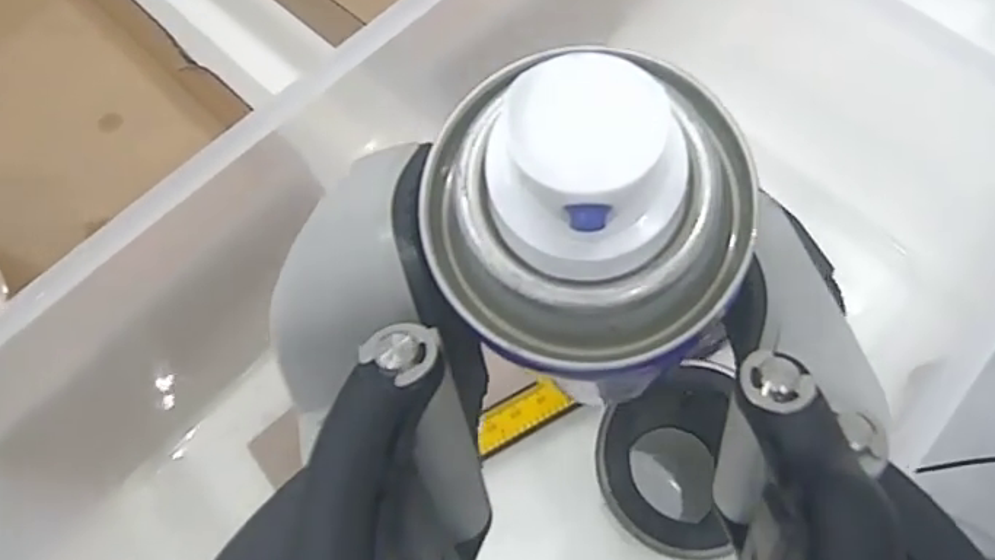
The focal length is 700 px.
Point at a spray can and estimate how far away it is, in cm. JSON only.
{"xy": [589, 194], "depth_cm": 8.8}
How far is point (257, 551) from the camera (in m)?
0.079
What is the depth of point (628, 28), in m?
0.328
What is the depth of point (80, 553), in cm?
22.5
